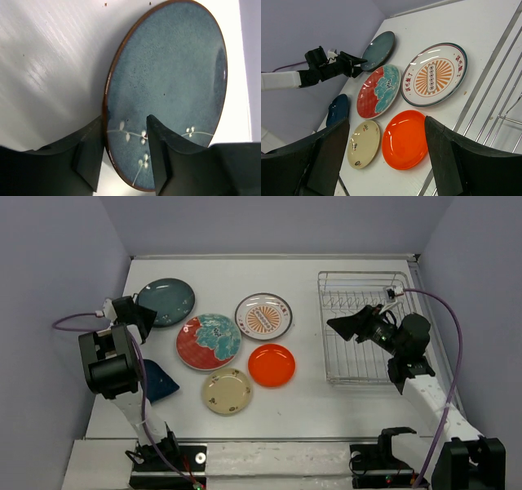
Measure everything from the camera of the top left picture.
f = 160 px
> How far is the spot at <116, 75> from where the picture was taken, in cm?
13.6 cm
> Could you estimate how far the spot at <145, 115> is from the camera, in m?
0.172 m
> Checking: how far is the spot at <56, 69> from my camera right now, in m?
0.118 m
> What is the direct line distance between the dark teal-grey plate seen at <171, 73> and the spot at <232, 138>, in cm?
29.5 cm
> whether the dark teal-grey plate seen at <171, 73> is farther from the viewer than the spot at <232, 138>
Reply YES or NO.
NO
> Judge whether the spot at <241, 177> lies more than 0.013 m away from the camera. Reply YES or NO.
YES
